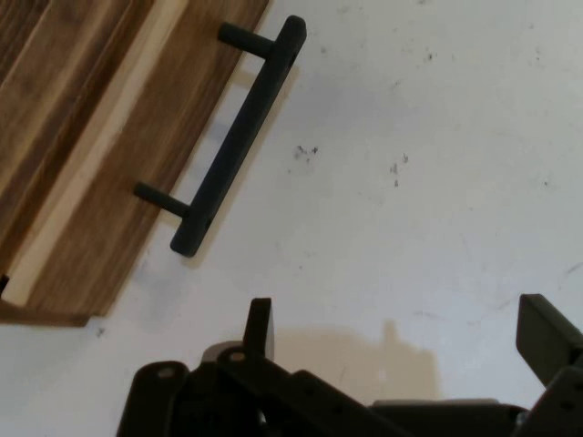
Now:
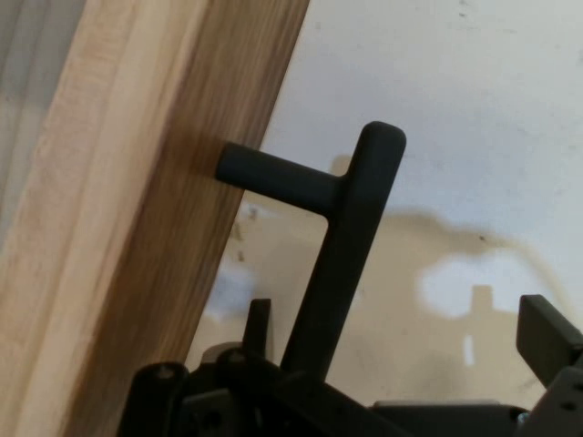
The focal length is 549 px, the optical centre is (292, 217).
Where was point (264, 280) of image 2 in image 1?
[410, 197]
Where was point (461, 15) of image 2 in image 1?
[540, 59]
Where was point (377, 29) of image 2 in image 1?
[490, 62]
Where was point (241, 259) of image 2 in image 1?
[397, 184]
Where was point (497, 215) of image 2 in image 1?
[556, 170]
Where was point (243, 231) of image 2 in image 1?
[400, 168]
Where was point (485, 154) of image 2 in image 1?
[550, 136]
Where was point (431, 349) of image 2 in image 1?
[511, 243]
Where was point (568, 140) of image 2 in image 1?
out of view
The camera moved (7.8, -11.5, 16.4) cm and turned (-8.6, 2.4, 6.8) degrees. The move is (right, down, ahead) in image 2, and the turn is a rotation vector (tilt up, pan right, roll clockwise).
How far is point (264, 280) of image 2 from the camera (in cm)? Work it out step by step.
Same point in image 1: (410, 197)
Lens distortion: small
Corrected for the turn = (410, 197) rotated by (8.6, -2.4, -6.8) degrees = (380, 101)
Disparity in y = 101 − 280 = -179 px
Pixels from centre = 101 − 217 = -116 px
Depth = (focal length × move down − pixels from centre × move ahead) ÷ disparity = (549 × (-11.5) − (-116) × 16.4) ÷ (-179) = (-6313.5 − (-1902.4)) ÷ (-179) = -4411.1 ÷ (-179) = 24.6 cm
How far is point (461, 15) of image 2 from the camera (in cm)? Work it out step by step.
Same point in image 1: (540, 59)
Lens distortion: small
Corrected for the turn = (540, 59) rotated by (8.6, -2.4, -6.8) degrees = (501, -60)
Disparity in y = -60 − 15 = -75 px
Pixels from centre = -60 − 217 = -277 px
Depth = (focal length × move down − pixels from centre × move ahead) ÷ disparity = (549 × (-11.5) − (-277) × 16.4) ÷ (-75) = (-6313.5 − (-4542.8)) ÷ (-75) = -1770.7 ÷ (-75) = 23.6 cm
